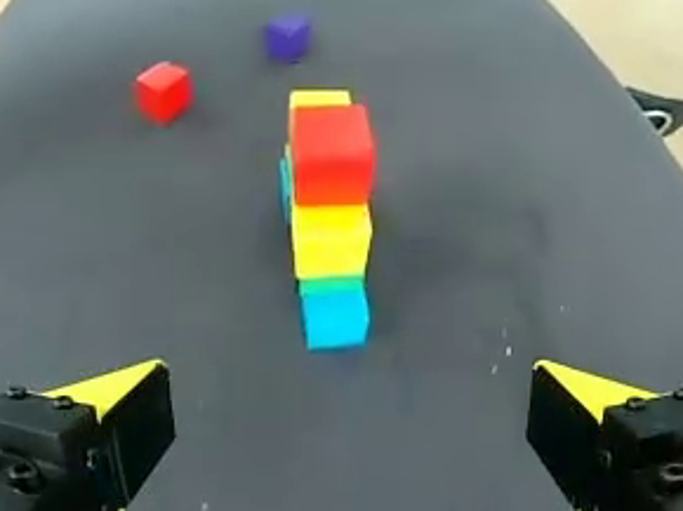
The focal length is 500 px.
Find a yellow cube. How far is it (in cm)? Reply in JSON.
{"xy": [330, 234], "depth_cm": 19.9}
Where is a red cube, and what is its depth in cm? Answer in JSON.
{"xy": [161, 93], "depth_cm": 33.4}
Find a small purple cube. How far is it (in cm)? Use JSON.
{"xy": [288, 34], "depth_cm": 39.8}
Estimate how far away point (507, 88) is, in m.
0.419
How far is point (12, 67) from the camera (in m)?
0.387
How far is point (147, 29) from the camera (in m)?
0.435
